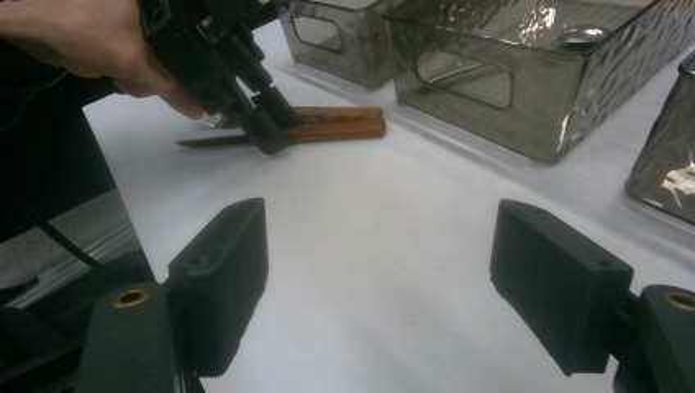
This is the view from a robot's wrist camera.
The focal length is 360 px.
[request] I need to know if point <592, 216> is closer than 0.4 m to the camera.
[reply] yes
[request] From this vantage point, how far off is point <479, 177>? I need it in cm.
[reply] about 24.1 cm
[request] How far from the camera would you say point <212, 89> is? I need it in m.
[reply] about 0.243 m
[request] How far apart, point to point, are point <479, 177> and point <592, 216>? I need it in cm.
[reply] about 6.8 cm
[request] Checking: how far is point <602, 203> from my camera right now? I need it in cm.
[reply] about 20.6 cm
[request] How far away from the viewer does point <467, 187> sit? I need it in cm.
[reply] about 23.7 cm
